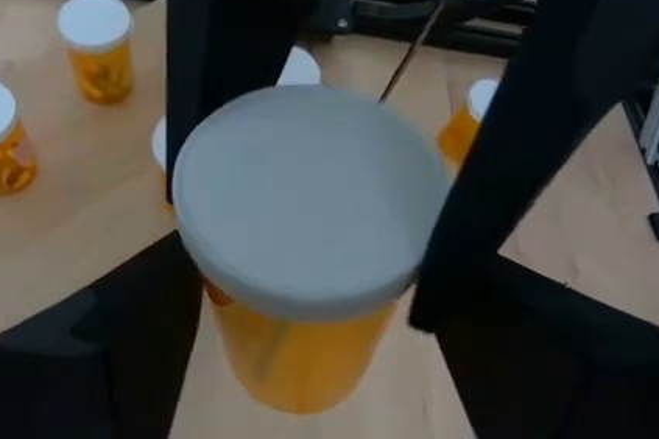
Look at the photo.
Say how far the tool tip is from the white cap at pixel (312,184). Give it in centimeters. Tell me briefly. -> Right now, the white cap at pixel (312,184) is 3.3cm from the gripper tips.
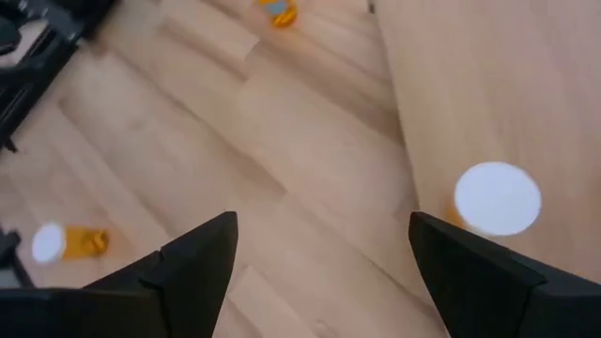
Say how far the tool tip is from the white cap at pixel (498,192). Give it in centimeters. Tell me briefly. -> Right now, the white cap at pixel (498,192) is 13.2cm from the gripper tips.
